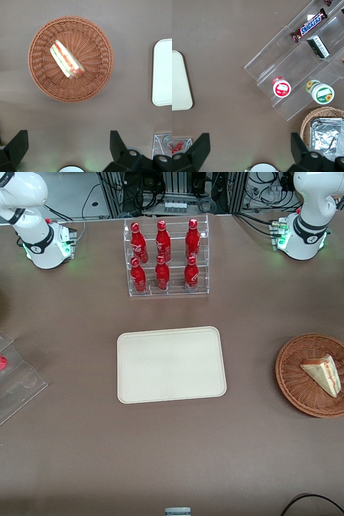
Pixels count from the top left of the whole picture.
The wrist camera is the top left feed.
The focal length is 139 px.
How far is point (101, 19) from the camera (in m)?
0.491
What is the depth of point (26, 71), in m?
0.538
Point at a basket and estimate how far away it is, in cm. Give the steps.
Pixel: (44, 86)
Edges: (43, 25), (97, 93)
Size in the image = sqrt((97 - 43)^2 + (93 - 25)^2) = 87 px
Actual size: about 28.9 cm
Depth = focal length * actual size / size in the image = 139 * 28.9 / 87 = 46.2 cm
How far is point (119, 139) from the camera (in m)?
0.126
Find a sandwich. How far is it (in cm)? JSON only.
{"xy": [67, 59], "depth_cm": 42.9}
